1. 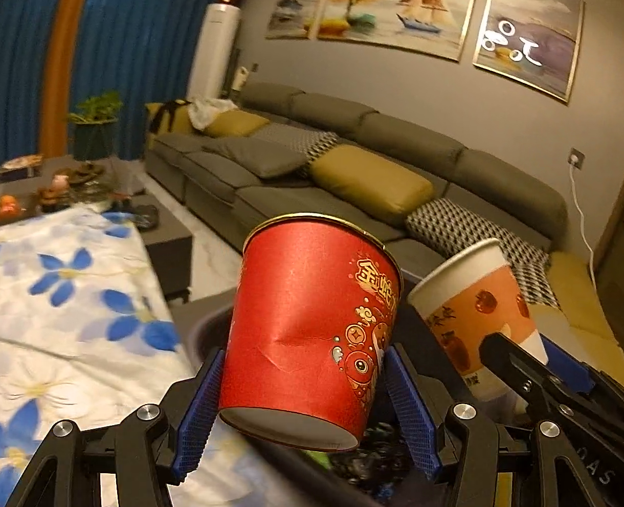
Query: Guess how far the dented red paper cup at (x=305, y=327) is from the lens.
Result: 0.09 meters
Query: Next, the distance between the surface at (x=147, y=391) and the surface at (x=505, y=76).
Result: 2.03 meters
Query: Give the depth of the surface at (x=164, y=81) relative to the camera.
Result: 2.57 meters
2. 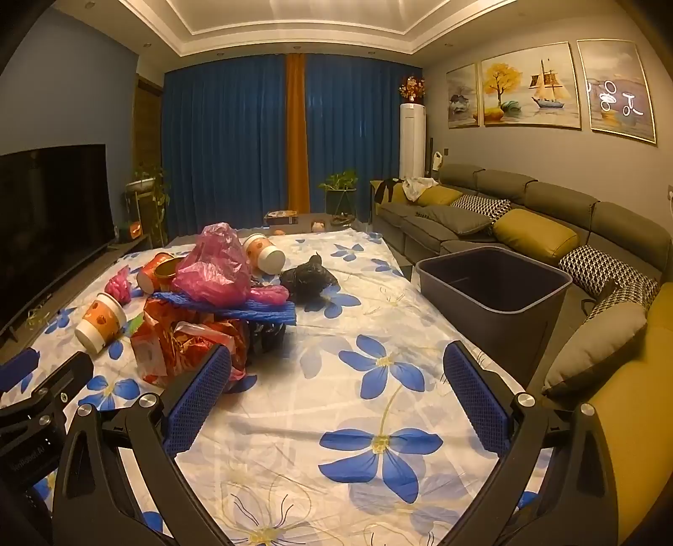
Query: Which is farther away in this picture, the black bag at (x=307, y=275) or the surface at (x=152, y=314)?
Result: the black bag at (x=307, y=275)
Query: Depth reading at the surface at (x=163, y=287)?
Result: 0.33 meters
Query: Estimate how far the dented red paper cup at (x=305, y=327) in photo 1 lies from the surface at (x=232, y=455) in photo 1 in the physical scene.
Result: 0.15 meters
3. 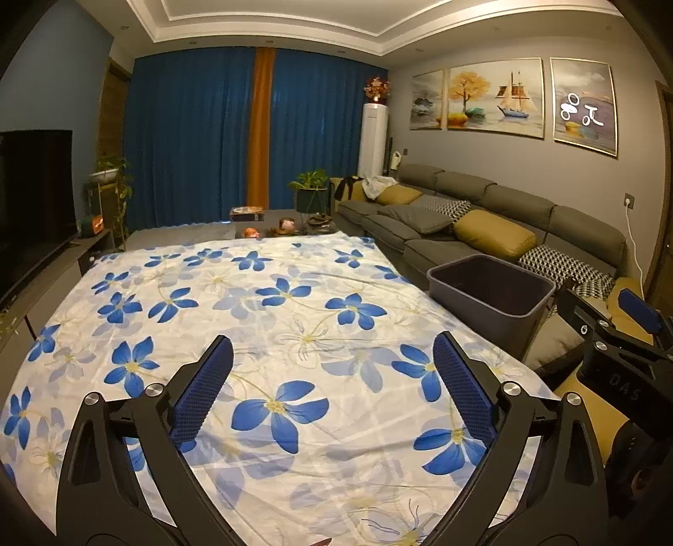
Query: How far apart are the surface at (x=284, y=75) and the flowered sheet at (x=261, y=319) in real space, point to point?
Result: 3.50 meters
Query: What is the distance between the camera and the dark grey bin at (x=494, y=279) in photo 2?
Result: 0.50 meters
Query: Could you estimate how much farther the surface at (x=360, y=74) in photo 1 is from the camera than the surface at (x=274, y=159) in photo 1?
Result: 0.28 meters
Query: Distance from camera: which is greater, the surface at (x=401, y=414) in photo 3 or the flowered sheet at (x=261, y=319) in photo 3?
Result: the flowered sheet at (x=261, y=319) in photo 3
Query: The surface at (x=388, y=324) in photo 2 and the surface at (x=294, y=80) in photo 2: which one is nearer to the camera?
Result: the surface at (x=388, y=324) in photo 2
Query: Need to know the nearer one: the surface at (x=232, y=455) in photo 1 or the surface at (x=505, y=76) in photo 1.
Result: the surface at (x=232, y=455) in photo 1
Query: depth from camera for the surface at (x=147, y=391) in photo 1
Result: 0.20 meters
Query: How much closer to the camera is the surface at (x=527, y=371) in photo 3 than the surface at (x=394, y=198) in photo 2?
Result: 2.54 meters
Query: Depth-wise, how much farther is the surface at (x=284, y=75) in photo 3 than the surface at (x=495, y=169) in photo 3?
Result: 0.74 meters
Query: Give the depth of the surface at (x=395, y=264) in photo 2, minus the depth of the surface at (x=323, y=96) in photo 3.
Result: -2.38 meters
